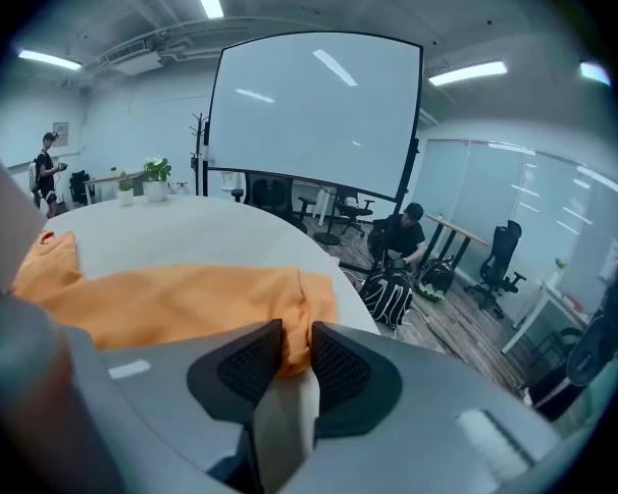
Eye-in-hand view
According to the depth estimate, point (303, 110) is 0.62 m from the camera.
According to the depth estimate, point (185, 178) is 2.15 m from the camera.
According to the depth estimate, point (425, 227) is 2.92 m from the camera.
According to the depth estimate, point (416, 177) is 3.11 m from the camera.
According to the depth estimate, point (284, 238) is 0.28 m from the camera.
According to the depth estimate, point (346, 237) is 2.48 m from the camera.
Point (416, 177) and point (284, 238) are 4.18 m apart.
